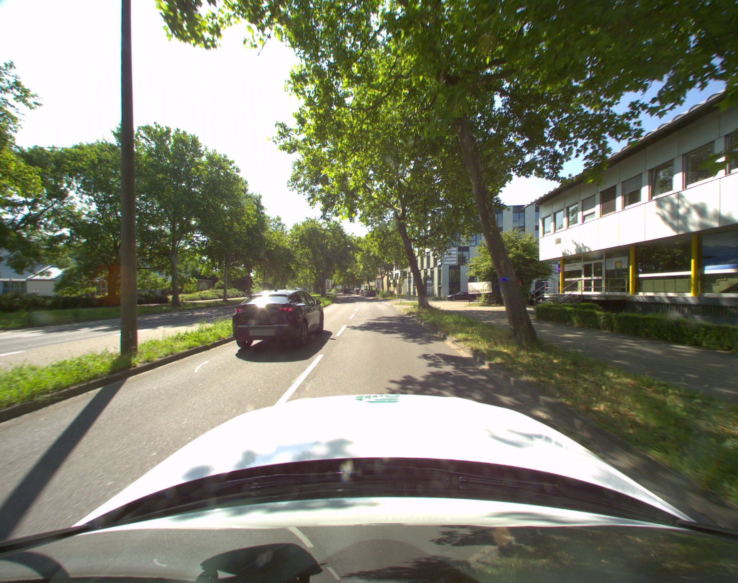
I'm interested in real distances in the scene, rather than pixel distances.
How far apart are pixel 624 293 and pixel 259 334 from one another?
768 inches

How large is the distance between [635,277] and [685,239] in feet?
8.33

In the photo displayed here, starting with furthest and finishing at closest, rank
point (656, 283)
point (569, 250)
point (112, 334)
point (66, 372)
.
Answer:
point (569, 250)
point (656, 283)
point (112, 334)
point (66, 372)

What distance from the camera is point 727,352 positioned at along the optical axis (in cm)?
651

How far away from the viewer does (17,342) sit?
995cm

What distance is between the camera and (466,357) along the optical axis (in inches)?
246

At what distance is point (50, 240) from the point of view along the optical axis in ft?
97.9

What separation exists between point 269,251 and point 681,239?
43161 mm

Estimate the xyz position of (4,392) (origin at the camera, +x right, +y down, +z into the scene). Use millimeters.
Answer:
(-5232, 1443, 3911)

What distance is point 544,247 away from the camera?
22.3 meters

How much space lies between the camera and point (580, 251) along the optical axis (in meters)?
18.2

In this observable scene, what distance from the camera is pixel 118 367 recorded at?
18.0 ft

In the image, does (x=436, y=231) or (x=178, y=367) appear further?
(x=436, y=231)

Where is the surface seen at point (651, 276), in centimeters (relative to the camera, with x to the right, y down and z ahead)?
(1512, -71, 1506)

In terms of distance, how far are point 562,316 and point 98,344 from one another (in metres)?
18.3

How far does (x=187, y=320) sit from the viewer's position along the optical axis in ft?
56.6

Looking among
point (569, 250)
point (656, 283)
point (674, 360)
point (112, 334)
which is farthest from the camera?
point (569, 250)

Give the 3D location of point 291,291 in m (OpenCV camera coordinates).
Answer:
(-2.38, 0.03, 8.00)

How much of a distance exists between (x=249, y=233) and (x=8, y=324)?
26.4 metres

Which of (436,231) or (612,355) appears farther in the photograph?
(436,231)

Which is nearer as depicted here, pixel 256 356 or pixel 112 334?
pixel 256 356

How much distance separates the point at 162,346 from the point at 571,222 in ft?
90.2

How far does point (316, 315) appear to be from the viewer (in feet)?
31.2
